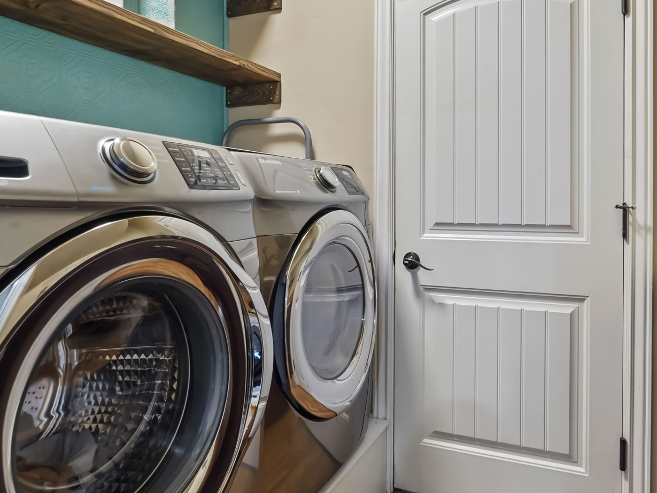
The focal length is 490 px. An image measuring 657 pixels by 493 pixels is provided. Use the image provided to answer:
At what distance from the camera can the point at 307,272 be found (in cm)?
130

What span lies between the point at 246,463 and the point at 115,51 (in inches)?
54.0

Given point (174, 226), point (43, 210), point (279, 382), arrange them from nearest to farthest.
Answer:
point (43, 210)
point (174, 226)
point (279, 382)

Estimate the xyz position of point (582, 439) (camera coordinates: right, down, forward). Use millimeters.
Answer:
(844, 635, 1556)

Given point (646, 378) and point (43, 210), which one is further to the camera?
point (646, 378)

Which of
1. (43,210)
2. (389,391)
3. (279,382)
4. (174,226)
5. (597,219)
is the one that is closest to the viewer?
(43,210)

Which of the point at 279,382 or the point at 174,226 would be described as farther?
the point at 279,382

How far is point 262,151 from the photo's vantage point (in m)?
2.10

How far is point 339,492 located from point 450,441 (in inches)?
19.1

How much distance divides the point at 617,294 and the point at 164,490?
4.44 feet

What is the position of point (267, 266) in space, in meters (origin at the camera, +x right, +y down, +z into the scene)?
(-0.14, 0.04, 1.20)

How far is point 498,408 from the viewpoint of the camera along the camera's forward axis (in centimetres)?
167

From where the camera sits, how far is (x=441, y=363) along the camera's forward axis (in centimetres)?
176

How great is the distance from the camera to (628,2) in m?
1.39

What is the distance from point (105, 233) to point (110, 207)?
6cm

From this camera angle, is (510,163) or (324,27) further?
(324,27)

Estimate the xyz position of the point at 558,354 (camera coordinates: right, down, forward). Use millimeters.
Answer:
(771, 360, 1566)

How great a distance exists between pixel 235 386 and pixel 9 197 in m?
0.54

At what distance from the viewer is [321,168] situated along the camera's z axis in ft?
4.89

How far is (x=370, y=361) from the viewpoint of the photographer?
165cm

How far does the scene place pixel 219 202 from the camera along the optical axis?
40.8 inches

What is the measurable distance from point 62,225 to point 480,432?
1.49m

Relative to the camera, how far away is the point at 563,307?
156cm
